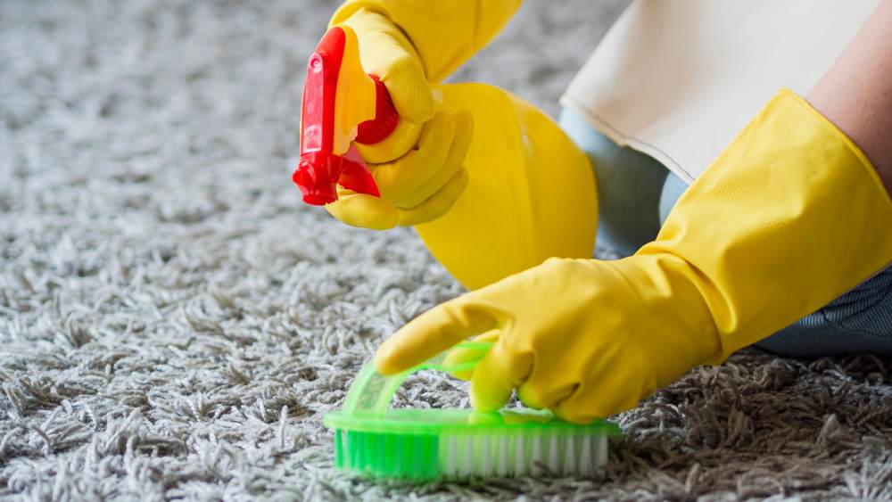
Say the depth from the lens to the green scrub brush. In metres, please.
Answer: 0.732 m, roughly.
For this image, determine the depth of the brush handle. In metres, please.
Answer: Estimated at 0.759 m.
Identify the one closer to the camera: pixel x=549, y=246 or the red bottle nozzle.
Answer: The red bottle nozzle is closer to the camera.
